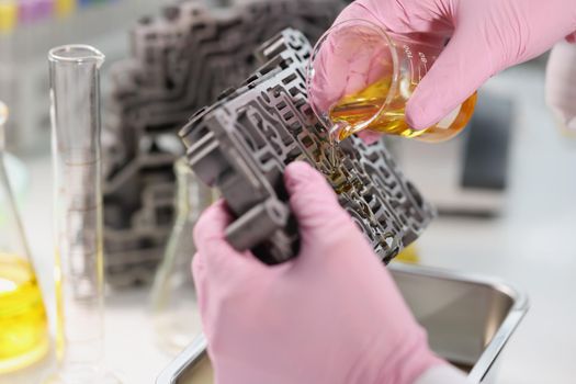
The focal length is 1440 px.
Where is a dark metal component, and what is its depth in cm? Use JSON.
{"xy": [283, 138], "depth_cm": 78.5}
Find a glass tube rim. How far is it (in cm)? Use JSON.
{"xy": [76, 58], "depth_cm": 85.4}
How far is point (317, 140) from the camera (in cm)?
81.2
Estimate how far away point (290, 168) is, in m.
0.753
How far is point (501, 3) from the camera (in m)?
0.864
